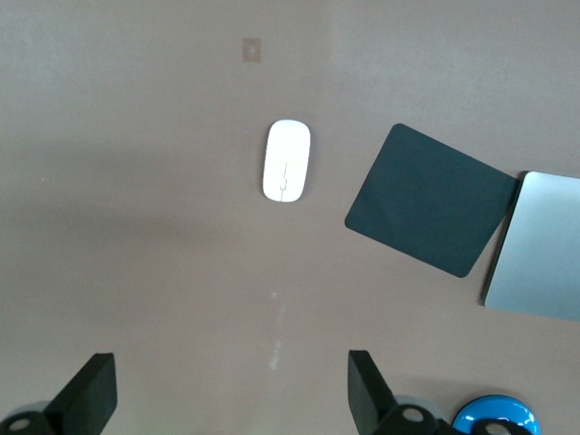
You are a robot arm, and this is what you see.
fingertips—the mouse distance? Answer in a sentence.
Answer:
The gap from the gripper tips to the mouse is around 40.1cm.
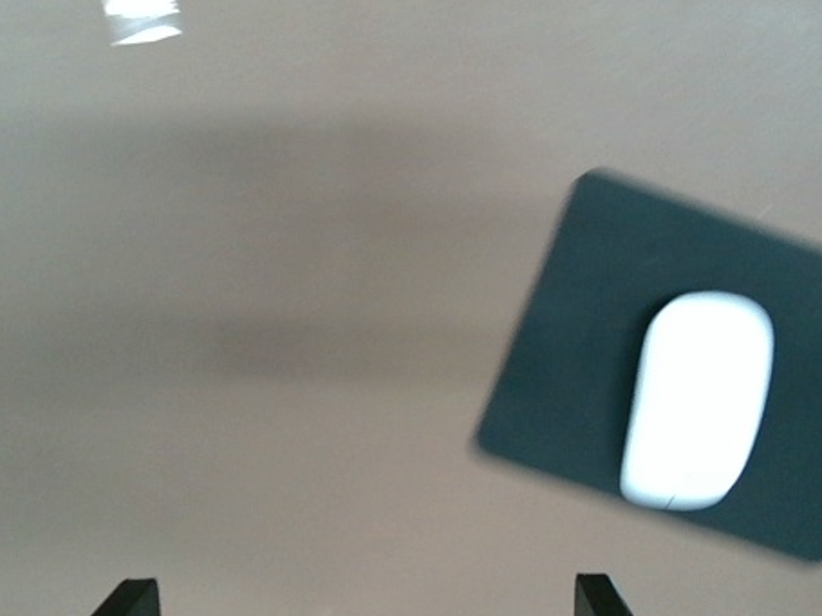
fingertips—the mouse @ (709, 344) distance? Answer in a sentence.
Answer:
The gap from the gripper tips to the mouse is around 21.9cm.
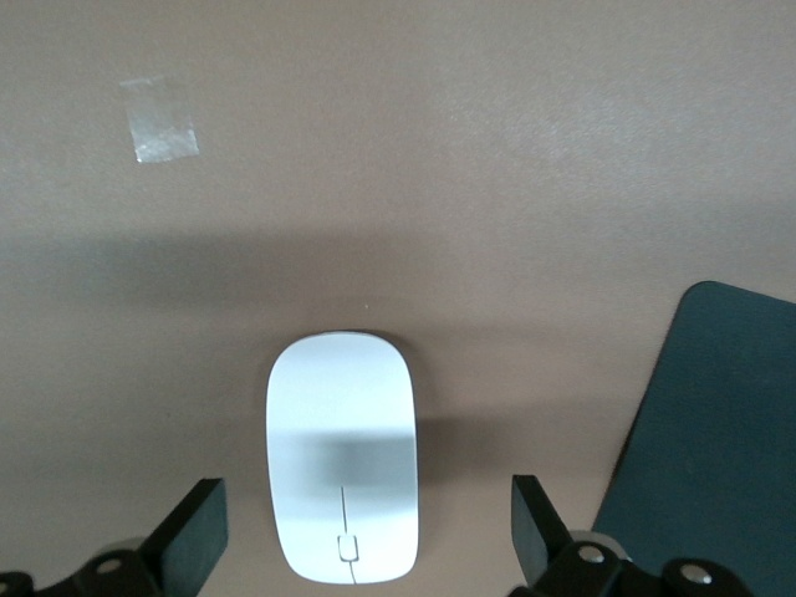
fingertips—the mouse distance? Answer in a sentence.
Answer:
The gap from the gripper tips to the mouse is around 2.7cm.
